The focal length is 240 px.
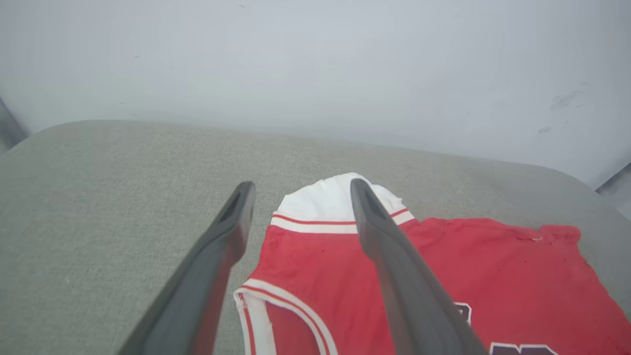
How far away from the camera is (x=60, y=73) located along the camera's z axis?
48.5 centimetres

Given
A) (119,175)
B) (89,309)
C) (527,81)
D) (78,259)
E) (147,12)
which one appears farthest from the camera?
(527,81)

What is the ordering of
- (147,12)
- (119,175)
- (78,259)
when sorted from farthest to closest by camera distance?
(147,12) → (119,175) → (78,259)

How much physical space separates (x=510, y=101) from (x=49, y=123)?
114.8 centimetres

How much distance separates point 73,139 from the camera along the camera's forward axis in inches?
13.30

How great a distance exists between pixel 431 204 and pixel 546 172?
0.369 m

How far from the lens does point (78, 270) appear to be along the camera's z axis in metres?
0.203

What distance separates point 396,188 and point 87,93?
673 millimetres

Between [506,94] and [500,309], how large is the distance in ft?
1.853

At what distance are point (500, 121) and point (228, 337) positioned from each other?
77.9cm

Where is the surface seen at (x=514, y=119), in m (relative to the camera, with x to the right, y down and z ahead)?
(0.546, -0.135, 0.644)

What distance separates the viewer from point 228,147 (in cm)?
37.9

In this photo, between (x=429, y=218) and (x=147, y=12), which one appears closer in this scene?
(x=429, y=218)

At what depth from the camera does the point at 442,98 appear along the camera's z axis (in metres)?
0.587

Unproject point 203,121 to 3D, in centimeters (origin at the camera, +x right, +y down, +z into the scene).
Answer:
(-26.6, -11.3, 57.9)

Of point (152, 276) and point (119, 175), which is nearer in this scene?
point (152, 276)

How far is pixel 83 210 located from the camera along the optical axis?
248 millimetres

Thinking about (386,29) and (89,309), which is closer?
(89,309)

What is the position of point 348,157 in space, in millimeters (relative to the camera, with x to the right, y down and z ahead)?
(58, -19, 408)

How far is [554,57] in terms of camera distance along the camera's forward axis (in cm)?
54.0

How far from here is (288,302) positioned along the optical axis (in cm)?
21.2

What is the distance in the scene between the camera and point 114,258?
0.217m

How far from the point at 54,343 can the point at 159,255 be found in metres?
0.091
